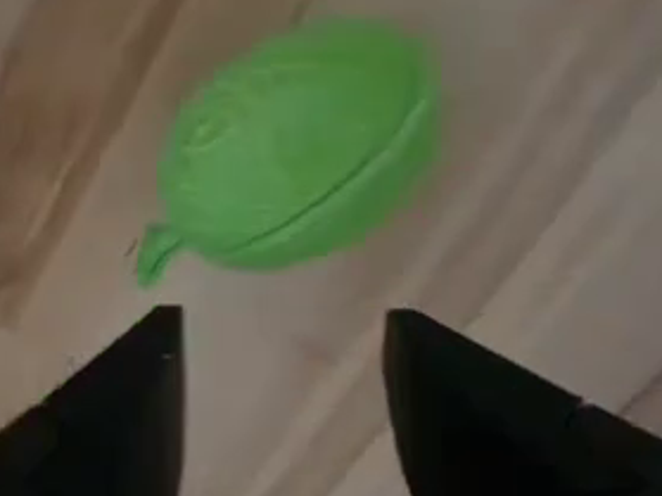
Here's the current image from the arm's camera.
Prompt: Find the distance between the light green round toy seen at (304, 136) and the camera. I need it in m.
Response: 0.162 m

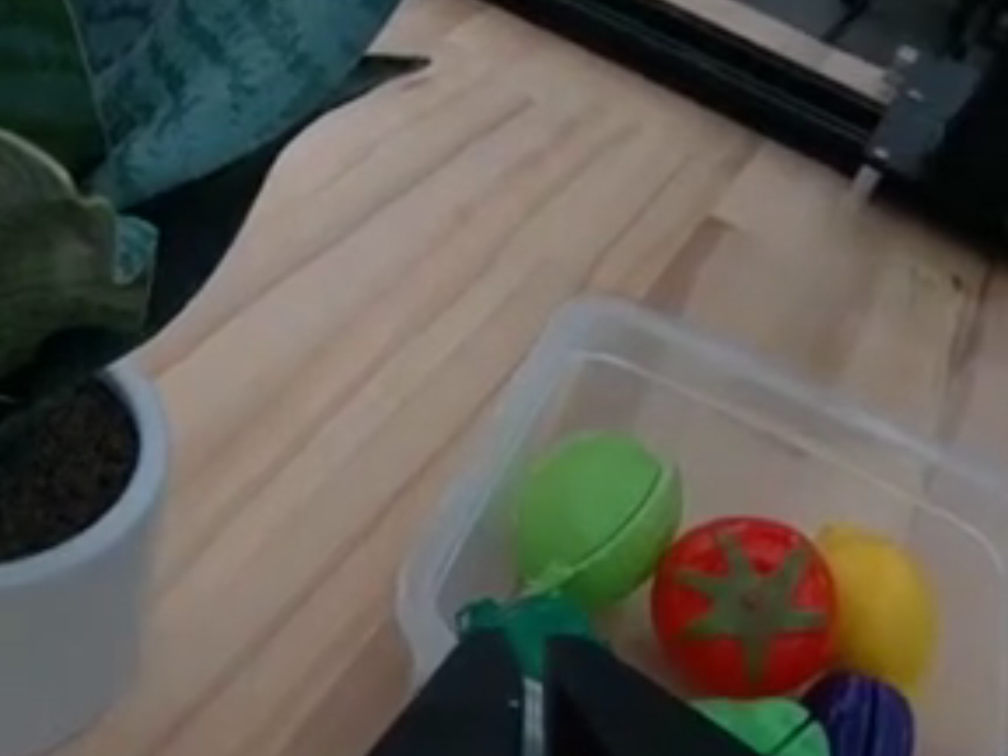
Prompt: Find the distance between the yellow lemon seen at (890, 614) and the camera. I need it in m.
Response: 0.347 m

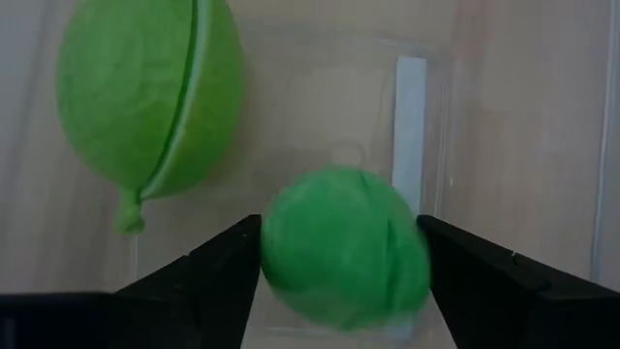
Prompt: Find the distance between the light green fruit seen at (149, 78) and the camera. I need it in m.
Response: 0.079 m

